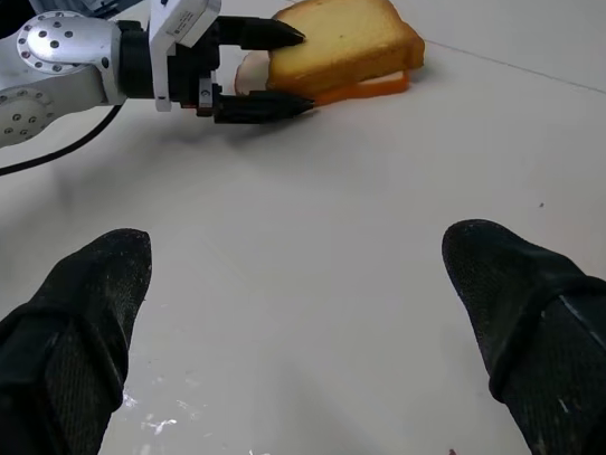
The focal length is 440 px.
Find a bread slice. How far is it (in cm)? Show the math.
Location: (360, 41)
Edges: (270, 60), (402, 22)
Size in the image = √((402 − 270)² + (60 − 22)²) = 137 px
Real size ≈ 10.1 cm
Depth = focal length × real size ÷ size in the image = 440 × 10.1 ÷ 137 = 32.4 cm
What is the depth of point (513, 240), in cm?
8.4
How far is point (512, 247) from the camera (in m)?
0.08
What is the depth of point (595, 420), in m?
0.06
